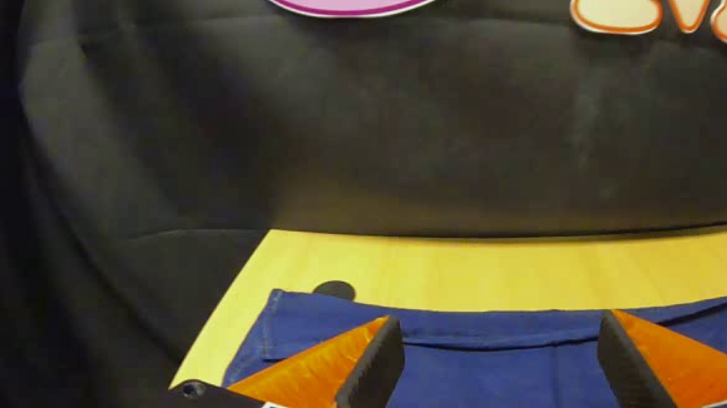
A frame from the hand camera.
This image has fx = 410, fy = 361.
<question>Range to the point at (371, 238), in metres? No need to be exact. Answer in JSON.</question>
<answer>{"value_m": 0.57}</answer>
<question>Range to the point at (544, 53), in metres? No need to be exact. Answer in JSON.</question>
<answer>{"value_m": 0.36}</answer>
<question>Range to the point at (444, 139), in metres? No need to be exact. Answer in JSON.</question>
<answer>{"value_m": 0.45}</answer>
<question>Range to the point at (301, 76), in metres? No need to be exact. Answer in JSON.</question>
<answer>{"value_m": 0.44}</answer>
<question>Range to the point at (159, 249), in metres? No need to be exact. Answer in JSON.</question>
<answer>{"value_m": 0.74}</answer>
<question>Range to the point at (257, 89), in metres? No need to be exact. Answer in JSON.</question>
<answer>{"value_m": 0.46}</answer>
